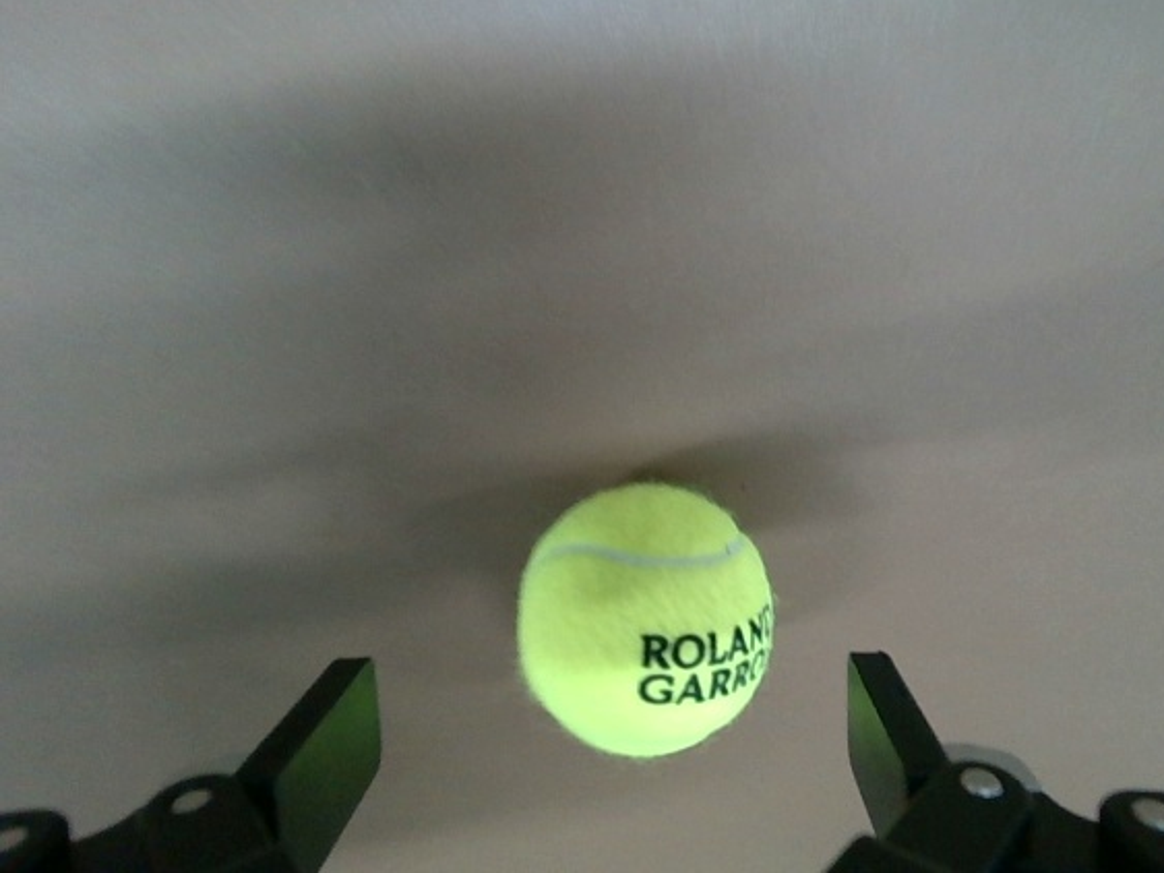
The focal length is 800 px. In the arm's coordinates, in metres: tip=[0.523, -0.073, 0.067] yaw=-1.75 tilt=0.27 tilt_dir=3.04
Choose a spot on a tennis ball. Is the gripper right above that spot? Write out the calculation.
Tennis ball: at (646, 594)
Where the gripper would land: (616, 608)
Gap right in the image ~ 0.007 m
Gap up in the image ~ 0.002 m
Image right, in the arm's axes = (cos(yaw), sin(yaw)) = (cos(-1.75), sin(-1.75)) = (-0.178, -0.984)
Image up, in the arm's axes = (-sin(yaw), cos(yaw)) = (0.984, -0.178)
Move = gap right * image right + gap up * image up = 0.007 * (-0.178, -0.984) + 0.002 * (0.984, -0.178) = (0.001, -0.007) m
Goal = tip + move = (0.523, -0.073) + (0.001, -0.007) = (0.524, -0.080) m
Length of the move = sqrt(0.001**2 + (-0.007)**2) = 0.007 m
Lined up (within 0.02 m)? 0.007 < 0.02, so yes
